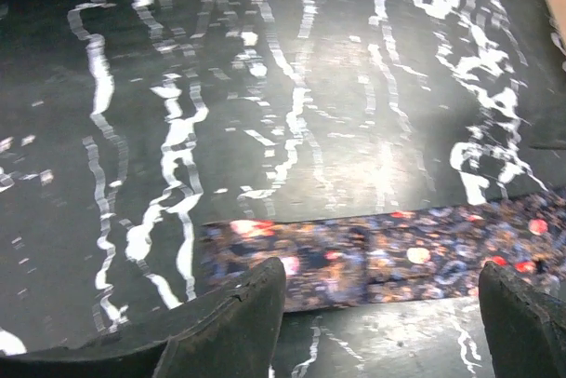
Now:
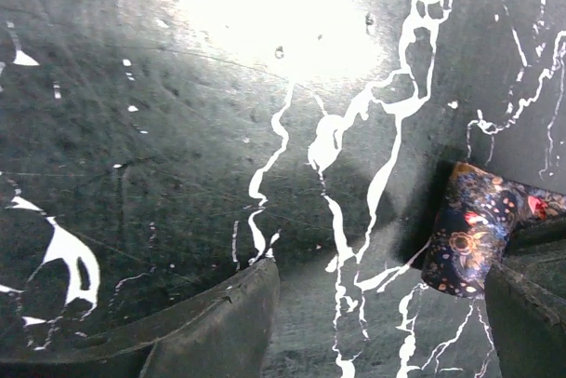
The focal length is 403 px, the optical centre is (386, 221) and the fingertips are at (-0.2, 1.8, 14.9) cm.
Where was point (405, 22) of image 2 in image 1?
[163, 160]
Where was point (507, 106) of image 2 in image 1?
[267, 174]
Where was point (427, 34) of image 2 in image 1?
[182, 160]
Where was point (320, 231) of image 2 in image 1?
[153, 297]
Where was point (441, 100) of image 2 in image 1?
[211, 191]
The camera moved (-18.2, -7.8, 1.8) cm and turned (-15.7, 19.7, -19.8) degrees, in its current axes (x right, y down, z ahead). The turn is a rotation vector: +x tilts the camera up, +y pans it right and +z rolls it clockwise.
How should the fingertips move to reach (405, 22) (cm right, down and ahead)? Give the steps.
Same point in image 1: (163, 160)
Lens distortion: small
Without the rotation = (163, 160) rotated by (15.7, -19.7, 19.8) degrees = (-43, -147)
Parallax in x = -43 − 405 = -448 px
Pixels from centre = -43 − 386 = -429 px
Depth = (focal length × move right − pixels from centre × move ahead) / parallax = (403 × (-18.2) − (-429) × 1.8) / (-448) = (-7334.6 − (-772.2)) / (-448) = -6562.4 / (-448) = 14.6 cm
Right of the camera = (x − centre x) × depth / focal length = (405 − 386) × 14.6 / 403 = 0.7 cm
Down from the camera = (y − centre y) × depth / focal length = (22 − 221) × 14.6 / 403 = -7.2 cm
Offset = (right, down, depth) − fingertips = (0.7, -7.2, 14.6) − (-0.2, 1.8, 14.9) = (0.9, -9.0, -0.3) cm
Would the fingertips close on that exact spot? no
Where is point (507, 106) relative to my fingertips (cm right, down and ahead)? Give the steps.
Same point in image 1: (267, 174)
Lens distortion: small
Without the rotation = (267, 174) rotated by (15.7, -19.7, 19.8) degrees = (126, -43)
Parallax in x = 126 − 507 = -381 px
Pixels from centre = 126 − 386 = -260 px
Depth = (focal length × move right − pixels from centre × move ahead) / parallax = (403 × (-18.2) − (-260) × 1.8) / (-381) = (-7334.6 − (-468)) / (-381) = -6866.6 / (-381) = 18.0 cm
Right of the camera = (x − centre x) × depth / focal length = (507 − 386) × 18.0 / 403 = 5.4 cm
Down from the camera = (y − centre y) × depth / focal length = (106 − 221) × 18.0 / 403 = -5.1 cm
Offset = (right, down, depth) − fingertips = (5.4, -5.1, 18.0) − (-0.2, 1.8, 14.9) = (5.6, -6.9, 3.1) cm
Would the fingertips close on that exact spot? no
